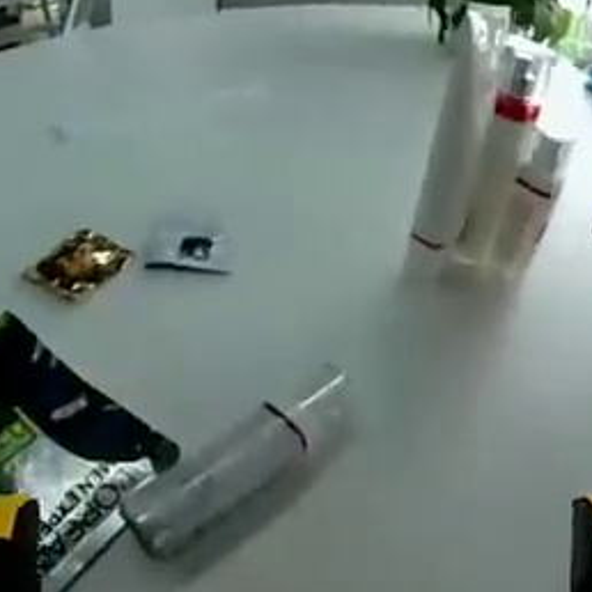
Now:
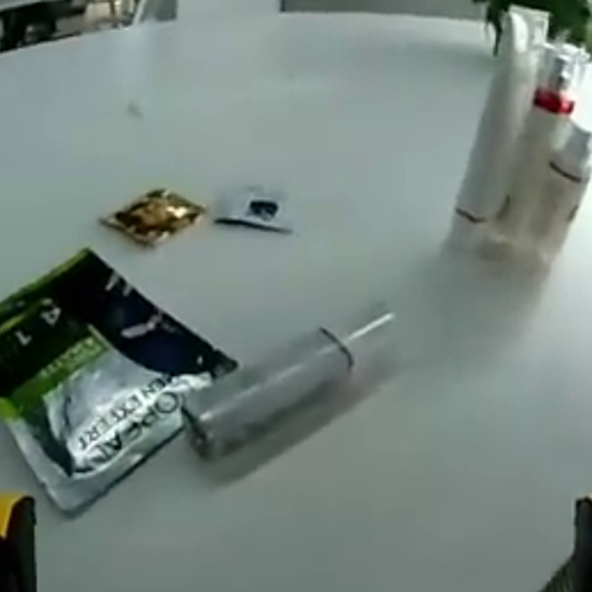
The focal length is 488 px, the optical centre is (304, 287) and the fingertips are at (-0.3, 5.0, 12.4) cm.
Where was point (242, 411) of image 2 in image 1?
[184, 508]
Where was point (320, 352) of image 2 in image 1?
[266, 430]
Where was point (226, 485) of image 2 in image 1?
[179, 587]
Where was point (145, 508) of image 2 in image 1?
out of view
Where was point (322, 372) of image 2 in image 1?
[271, 457]
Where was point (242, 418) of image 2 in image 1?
[184, 518]
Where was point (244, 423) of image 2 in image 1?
[188, 524]
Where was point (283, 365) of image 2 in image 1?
[227, 450]
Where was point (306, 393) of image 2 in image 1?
[254, 487]
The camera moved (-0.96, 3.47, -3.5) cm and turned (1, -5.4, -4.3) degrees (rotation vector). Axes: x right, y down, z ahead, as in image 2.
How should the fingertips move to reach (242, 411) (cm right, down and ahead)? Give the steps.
Match in image 1: (184, 508)
Lens distortion: too large to triangulate
Estimated depth: about 21.5 cm
Right of the camera: about -2.8 cm
Down from the camera: about 5.6 cm
Offset = (right, down, depth) - fingertips = (-2.8, 5.6, 21.5) - (-0.3, 5.0, 12.4) = (-2.5, 0.6, 9.1) cm
Between the fingers? no
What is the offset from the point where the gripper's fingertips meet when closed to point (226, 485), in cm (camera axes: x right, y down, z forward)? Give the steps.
Match in image 1: (179, 587)
Lens distortion: too large to triangulate
Estimated depth: about 20.8 cm
Right of the camera: about -3.6 cm
Down from the camera: about 9.0 cm
Offset = (right, down, depth) - fingertips = (-3.6, 9.0, 20.8) - (-0.3, 5.0, 12.4) = (-3.3, 4.0, 8.4) cm
Between the fingers? no
